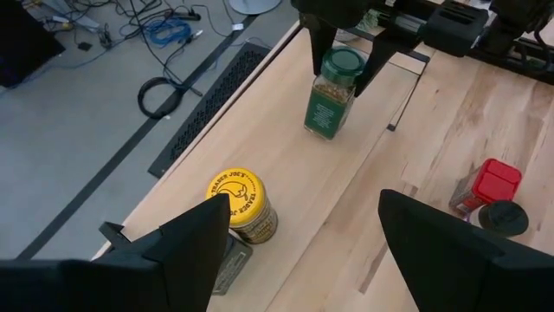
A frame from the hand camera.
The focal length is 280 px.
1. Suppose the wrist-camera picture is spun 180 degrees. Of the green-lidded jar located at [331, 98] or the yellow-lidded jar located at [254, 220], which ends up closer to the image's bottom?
The green-lidded jar.
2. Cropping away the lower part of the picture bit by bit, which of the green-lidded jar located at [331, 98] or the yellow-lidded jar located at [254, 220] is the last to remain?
The green-lidded jar.
